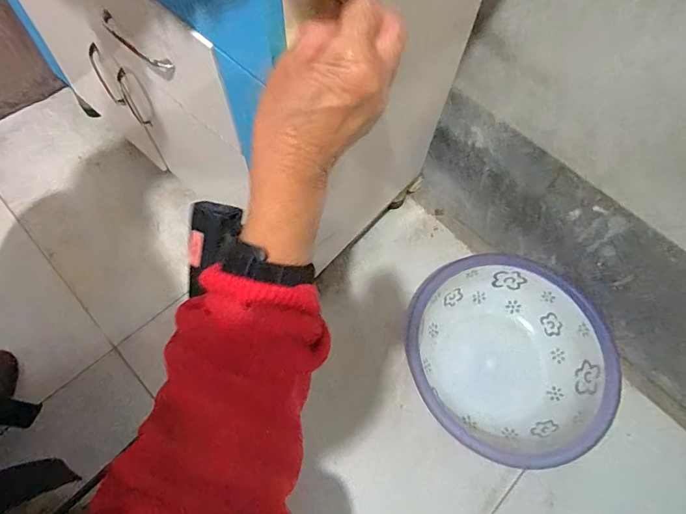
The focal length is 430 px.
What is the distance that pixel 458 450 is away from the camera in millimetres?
686

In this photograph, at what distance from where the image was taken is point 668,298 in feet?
2.07

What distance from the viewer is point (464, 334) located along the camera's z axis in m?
0.79

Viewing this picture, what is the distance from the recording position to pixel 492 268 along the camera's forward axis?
0.75 meters

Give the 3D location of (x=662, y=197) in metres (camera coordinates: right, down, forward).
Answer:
(0.402, -0.075, 0.544)

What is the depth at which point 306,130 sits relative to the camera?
256mm

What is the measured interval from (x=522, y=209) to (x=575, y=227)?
0.292 ft

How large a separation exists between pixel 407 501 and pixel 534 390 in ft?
0.93

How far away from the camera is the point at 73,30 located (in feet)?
2.86

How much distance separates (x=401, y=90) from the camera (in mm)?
624

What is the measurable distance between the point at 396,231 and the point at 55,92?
821 millimetres

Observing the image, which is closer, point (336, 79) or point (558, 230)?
point (336, 79)

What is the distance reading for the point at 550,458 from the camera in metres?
0.61

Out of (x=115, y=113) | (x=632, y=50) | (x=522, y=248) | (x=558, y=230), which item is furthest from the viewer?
(x=115, y=113)

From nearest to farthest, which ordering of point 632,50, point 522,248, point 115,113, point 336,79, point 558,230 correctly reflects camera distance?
point 336,79 → point 632,50 → point 558,230 → point 522,248 → point 115,113

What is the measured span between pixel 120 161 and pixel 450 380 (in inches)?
30.96

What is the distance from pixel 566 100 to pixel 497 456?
0.49 m

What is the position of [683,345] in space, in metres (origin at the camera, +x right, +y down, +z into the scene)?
(0.523, 0.137, 0.666)

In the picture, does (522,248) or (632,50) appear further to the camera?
(522,248)

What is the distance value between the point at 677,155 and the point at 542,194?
19.3 cm

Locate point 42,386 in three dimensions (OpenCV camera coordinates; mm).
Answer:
(-488, 210, 703)

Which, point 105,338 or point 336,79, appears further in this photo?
point 105,338

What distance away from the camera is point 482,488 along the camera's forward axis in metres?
0.66
